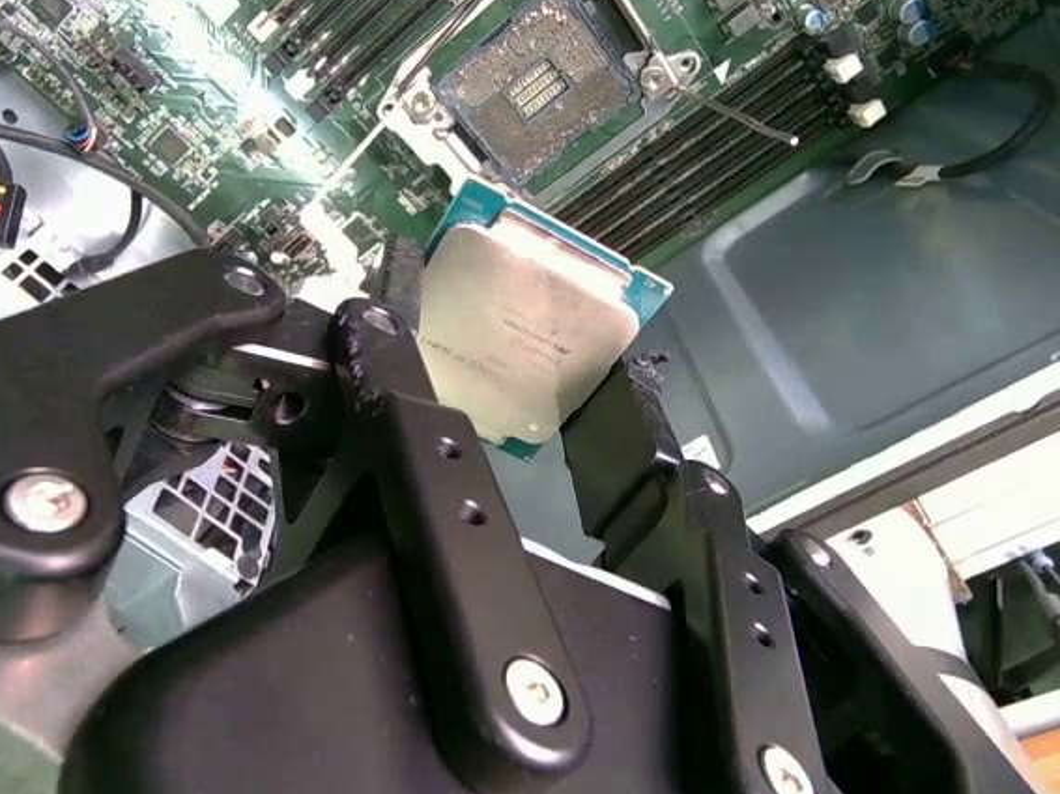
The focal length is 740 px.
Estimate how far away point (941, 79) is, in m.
0.268
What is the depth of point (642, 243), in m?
0.302
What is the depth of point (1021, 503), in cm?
42.3
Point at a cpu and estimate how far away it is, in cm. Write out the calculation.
Location: (526, 331)
Edge pixels: (423, 274), (604, 376)
Span in the image = √((604 − 423)² + (376 − 274)²) = 208 px
Actual span ≈ 4.1 cm
Depth = focal length × actual span / span in the image = 740 × 4.1 / 208 = 14.6 cm
